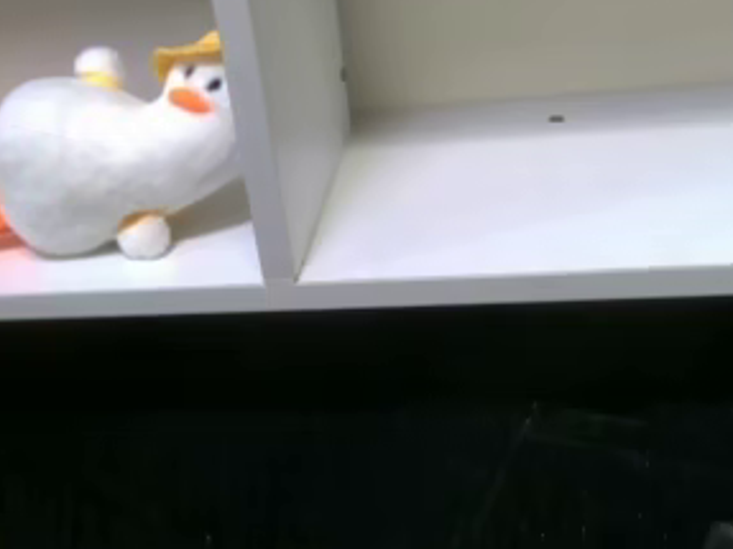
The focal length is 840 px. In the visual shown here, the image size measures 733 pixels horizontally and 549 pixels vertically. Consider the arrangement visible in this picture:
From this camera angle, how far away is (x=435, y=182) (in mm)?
387

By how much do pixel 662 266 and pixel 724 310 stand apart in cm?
13.9

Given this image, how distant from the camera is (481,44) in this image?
0.46 m

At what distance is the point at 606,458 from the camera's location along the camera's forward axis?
1.128ft

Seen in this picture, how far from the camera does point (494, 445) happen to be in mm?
358

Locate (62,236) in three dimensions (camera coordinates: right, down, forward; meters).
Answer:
(-0.129, -0.016, 0.348)

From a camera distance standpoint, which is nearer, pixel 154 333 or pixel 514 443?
pixel 514 443

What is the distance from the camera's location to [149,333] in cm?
46.5

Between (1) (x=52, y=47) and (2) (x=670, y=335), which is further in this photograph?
(1) (x=52, y=47)

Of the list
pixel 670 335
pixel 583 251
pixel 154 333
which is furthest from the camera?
pixel 154 333

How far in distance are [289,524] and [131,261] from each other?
12.6 cm

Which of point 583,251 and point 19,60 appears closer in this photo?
point 583,251

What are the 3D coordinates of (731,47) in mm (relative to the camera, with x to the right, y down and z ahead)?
(194, -121, 454)

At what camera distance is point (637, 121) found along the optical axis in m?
0.43

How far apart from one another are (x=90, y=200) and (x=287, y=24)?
0.351 feet

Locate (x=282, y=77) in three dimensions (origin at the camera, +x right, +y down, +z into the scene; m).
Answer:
(-0.032, -0.074, 0.312)

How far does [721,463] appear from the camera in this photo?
0.34 m

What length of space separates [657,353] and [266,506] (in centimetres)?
19.5

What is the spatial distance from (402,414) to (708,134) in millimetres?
197

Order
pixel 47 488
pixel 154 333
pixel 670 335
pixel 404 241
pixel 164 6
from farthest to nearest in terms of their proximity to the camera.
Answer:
1. pixel 154 333
2. pixel 164 6
3. pixel 670 335
4. pixel 47 488
5. pixel 404 241

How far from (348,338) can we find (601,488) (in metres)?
0.15

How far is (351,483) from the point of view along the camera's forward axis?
346mm

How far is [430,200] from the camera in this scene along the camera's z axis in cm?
37.0
